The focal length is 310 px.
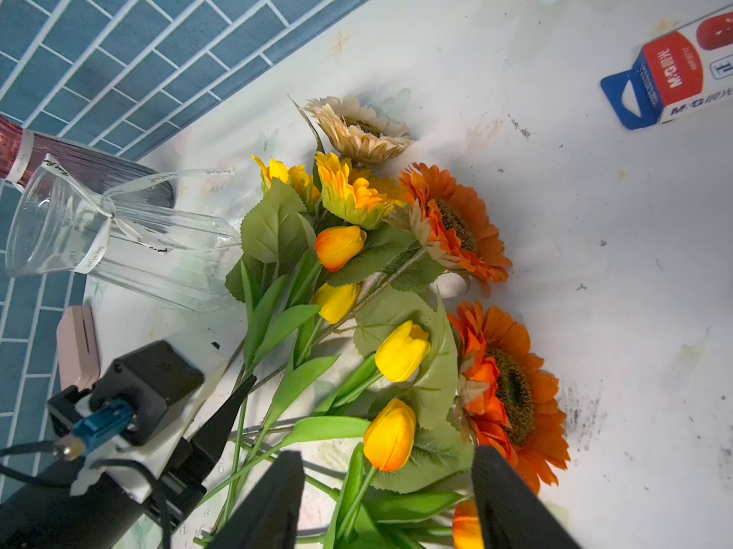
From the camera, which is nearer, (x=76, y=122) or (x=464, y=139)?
(x=464, y=139)

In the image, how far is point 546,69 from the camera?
9.94 inches

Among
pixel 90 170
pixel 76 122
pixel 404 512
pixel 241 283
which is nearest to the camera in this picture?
pixel 404 512

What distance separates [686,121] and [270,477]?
0.299 m

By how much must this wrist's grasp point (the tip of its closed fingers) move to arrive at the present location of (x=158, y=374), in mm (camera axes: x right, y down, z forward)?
(-101, -10, 53)

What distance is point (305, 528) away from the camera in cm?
28.2

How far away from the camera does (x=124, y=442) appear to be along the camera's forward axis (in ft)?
0.512

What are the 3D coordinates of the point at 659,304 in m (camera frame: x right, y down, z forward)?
(0.182, 0.018, 0.184)

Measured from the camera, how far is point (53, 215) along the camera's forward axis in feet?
0.809

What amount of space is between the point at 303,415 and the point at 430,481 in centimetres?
13.8

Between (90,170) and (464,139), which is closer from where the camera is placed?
(464,139)

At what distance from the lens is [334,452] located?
282 millimetres

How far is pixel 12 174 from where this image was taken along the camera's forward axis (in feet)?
1.281

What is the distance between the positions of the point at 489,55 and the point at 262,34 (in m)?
0.325

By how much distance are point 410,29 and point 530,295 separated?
0.294 m

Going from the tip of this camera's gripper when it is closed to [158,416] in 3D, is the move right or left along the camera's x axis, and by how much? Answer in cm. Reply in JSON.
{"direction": "left", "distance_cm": 10.2}

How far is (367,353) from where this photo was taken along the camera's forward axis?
28.3 centimetres

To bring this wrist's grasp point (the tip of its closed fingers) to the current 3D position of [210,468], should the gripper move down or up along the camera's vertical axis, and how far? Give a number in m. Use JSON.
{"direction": "down", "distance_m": 0.062}

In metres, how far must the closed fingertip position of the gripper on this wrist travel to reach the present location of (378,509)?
0.175

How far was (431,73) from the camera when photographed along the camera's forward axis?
0.312m

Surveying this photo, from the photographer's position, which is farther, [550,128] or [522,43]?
[522,43]

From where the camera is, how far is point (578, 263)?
211 mm

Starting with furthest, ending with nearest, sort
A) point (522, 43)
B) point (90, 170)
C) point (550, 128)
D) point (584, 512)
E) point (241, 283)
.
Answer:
point (90, 170) > point (241, 283) > point (522, 43) > point (550, 128) > point (584, 512)

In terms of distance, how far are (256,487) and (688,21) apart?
0.353m

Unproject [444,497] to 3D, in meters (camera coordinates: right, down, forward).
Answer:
(0.056, 0.150, 0.215)

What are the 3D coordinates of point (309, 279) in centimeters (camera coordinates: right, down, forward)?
(-5.2, 0.5, 28.9)
